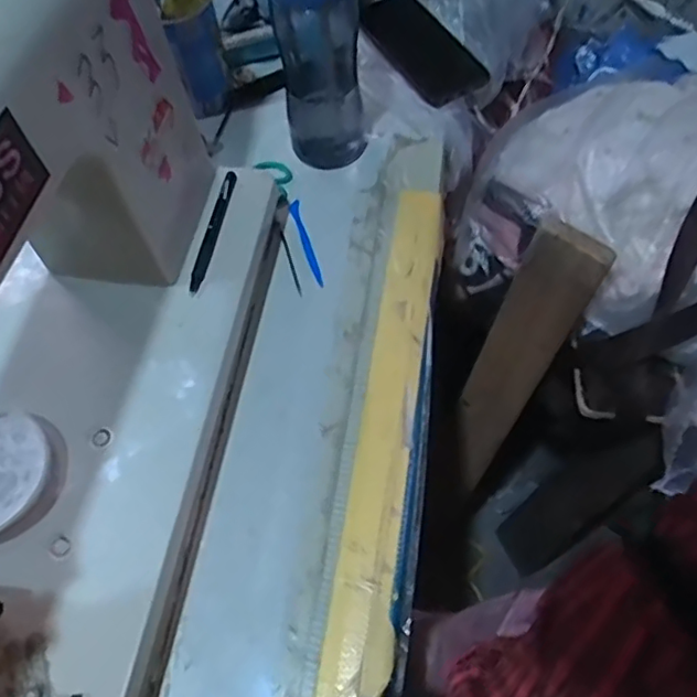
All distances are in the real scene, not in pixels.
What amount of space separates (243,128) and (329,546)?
443mm

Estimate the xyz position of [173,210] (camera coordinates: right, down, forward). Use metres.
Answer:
(-0.134, -0.106, 0.495)

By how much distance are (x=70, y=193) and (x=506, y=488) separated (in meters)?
0.989

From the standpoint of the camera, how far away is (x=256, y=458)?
0.490 meters

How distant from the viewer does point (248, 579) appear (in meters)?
0.447

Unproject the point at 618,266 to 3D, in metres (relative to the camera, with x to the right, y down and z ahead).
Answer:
(0.274, -0.084, 0.656)

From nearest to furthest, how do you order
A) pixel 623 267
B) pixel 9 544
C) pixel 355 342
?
1. pixel 9 544
2. pixel 355 342
3. pixel 623 267

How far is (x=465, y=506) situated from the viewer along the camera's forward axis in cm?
120.7

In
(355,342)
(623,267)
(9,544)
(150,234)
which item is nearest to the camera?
(9,544)

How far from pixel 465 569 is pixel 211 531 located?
81.1 cm

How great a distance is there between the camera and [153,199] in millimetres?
455

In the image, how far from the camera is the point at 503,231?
27.75 inches

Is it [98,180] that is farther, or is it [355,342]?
[355,342]

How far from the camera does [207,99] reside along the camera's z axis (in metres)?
0.661

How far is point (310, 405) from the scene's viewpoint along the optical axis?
51.0cm

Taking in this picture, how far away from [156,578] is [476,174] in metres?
0.544

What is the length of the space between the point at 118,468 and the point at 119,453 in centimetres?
1.1

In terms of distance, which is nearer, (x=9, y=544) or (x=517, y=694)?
(x=517, y=694)

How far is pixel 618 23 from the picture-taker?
77.8cm

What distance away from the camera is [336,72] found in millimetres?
578

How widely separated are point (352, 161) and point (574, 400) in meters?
0.345

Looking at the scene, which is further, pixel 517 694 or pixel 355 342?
pixel 355 342

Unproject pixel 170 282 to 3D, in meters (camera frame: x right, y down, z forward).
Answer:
(-0.141, -0.052, 0.509)
